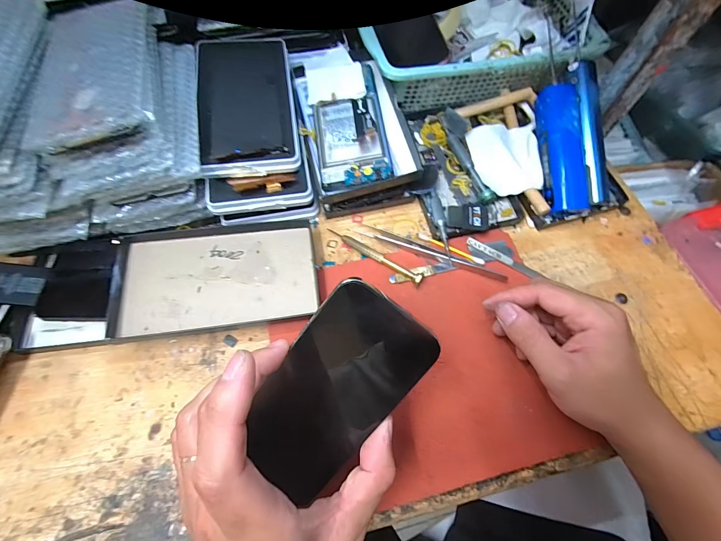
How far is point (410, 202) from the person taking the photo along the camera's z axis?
36.7cm

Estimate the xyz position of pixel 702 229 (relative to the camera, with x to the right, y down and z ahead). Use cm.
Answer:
(40.5, -4.9, 39.4)

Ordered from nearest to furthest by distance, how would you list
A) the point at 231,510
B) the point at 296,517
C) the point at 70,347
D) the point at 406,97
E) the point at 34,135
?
the point at 231,510 < the point at 296,517 < the point at 34,135 < the point at 70,347 < the point at 406,97

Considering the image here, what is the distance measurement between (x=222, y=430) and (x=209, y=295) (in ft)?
0.656

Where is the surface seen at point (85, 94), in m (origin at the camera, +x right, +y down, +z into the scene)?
(-0.214, -0.137, 0.259)

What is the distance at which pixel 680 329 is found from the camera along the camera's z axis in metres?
0.307

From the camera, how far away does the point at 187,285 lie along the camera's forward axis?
0.304m

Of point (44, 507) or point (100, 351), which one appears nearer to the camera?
point (44, 507)

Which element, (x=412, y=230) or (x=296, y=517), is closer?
(x=296, y=517)

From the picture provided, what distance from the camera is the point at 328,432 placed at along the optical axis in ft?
0.784

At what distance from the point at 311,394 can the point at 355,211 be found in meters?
0.196

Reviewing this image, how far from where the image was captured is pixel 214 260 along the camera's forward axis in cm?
31.6

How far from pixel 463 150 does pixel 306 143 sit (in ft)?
0.564

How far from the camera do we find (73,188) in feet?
0.877

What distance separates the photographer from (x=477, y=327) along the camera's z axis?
29.9cm

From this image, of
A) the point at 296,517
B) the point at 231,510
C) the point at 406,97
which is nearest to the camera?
the point at 231,510

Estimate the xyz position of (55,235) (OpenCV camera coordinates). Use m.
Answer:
(-0.277, -0.032, 0.303)

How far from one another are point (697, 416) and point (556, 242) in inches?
7.17

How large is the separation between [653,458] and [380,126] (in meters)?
0.341

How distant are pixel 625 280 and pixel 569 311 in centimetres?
14.5

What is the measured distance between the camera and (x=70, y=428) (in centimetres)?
27.2

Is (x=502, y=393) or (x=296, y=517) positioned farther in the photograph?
(x=502, y=393)

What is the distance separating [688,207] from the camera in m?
0.462
